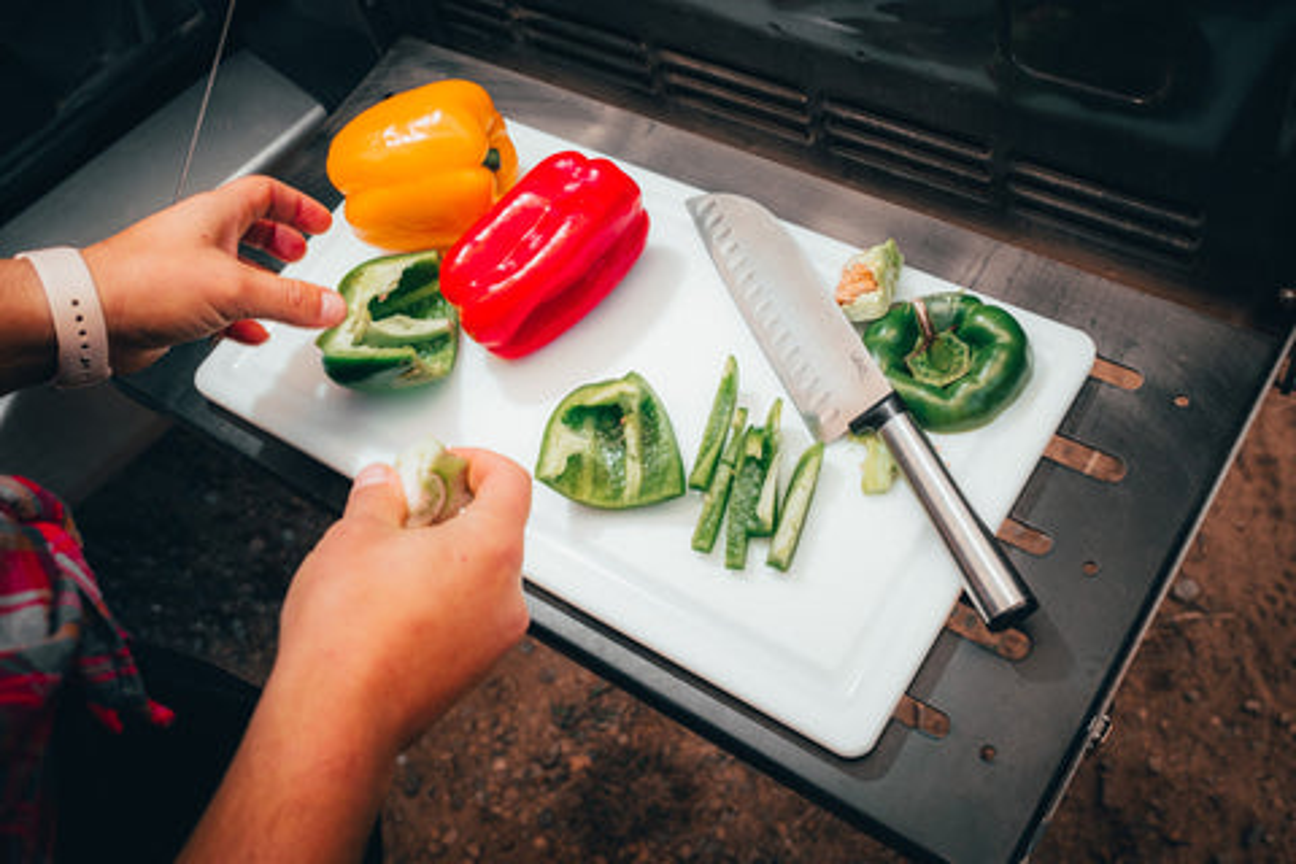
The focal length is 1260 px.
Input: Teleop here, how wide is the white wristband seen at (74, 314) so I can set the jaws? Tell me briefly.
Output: roughly 2.2 centimetres
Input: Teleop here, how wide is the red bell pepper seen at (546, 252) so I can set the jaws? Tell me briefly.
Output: roughly 7.5 centimetres
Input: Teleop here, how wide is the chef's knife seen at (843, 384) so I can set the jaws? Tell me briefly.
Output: roughly 4.5 centimetres
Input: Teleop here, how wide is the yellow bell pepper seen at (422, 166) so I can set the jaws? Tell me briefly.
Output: roughly 8.5 centimetres
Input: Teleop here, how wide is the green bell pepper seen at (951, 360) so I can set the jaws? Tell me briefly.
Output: roughly 8.3 centimetres
